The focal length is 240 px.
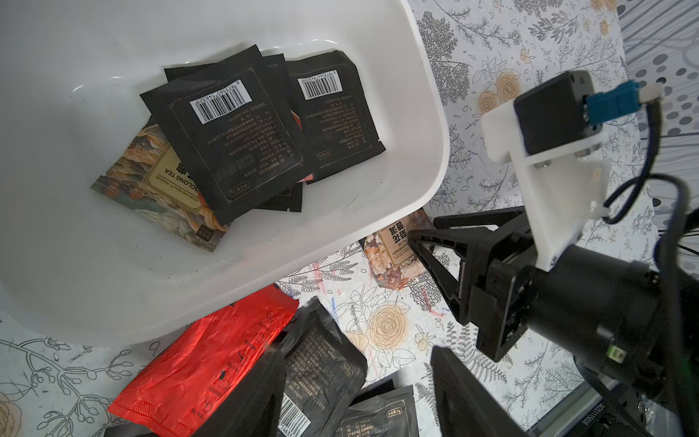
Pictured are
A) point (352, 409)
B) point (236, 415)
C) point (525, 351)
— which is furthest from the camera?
point (525, 351)

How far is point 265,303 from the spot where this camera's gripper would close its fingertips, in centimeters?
10.1

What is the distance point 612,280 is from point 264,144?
212mm

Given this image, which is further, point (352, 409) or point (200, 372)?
point (352, 409)

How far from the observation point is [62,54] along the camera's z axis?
0.13m

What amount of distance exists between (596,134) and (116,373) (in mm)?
298

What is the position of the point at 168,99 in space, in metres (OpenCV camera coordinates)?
(-0.114, -0.069, 0.151)

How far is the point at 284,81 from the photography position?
0.18 m

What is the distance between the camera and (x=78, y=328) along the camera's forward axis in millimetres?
106

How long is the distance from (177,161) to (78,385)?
144 mm

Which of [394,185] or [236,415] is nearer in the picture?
[236,415]

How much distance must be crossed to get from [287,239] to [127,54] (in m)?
0.15

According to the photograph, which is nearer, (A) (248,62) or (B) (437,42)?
(A) (248,62)

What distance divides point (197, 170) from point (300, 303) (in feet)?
0.39

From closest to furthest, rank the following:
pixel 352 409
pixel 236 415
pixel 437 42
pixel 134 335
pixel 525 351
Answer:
pixel 236 415
pixel 134 335
pixel 352 409
pixel 437 42
pixel 525 351

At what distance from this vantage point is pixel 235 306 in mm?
165

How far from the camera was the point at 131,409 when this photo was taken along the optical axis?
138 millimetres

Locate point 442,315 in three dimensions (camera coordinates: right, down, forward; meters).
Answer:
(0.090, 0.090, 0.248)

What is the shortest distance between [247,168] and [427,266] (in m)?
0.16

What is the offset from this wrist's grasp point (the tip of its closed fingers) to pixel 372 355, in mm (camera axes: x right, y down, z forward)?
(18, 64, 126)

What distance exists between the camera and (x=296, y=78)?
18.9 cm

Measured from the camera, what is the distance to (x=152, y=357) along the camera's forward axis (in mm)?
166

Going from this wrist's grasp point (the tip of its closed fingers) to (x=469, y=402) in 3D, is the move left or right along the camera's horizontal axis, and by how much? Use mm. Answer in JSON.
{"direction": "right", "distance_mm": 31}

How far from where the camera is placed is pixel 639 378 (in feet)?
0.37

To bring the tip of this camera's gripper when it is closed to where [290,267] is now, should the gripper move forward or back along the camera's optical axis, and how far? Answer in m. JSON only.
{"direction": "forward", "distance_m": 0.041}

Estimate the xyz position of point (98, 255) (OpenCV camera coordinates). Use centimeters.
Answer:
(-15.3, 2.0, 14.7)

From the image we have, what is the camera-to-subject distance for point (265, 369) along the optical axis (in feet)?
0.26
